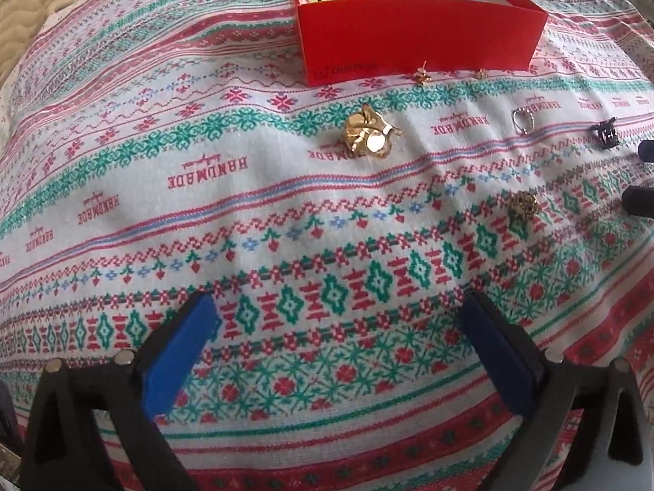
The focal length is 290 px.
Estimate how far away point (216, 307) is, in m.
0.10
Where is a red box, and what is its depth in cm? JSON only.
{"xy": [368, 36], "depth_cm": 14.4}
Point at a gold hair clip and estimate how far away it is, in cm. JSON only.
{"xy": [368, 133], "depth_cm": 13.7}
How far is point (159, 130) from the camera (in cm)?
13.3
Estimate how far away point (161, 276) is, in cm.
10.8
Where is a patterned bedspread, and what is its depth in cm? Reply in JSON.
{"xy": [173, 156], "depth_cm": 12.7}
